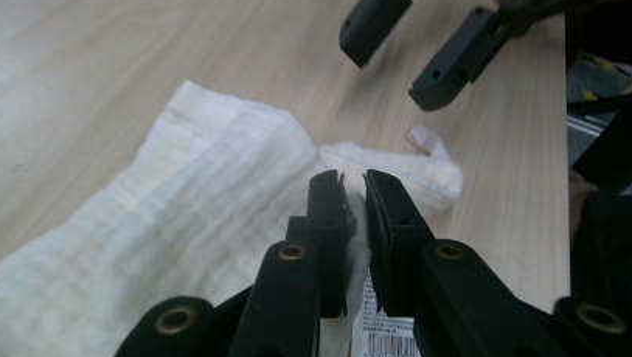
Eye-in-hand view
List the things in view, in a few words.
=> White cloth, label with barcode, wooden table, black grippers
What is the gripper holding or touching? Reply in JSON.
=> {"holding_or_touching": "white cloth"}
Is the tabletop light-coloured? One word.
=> Yes
Now find how far the white cloth near (185, 216) is from the counter near (107, 61). Report lengths in inches.
=> 5
Let me know the depth of the white cloth near (185, 216). Report lengths in inches.
=> 4
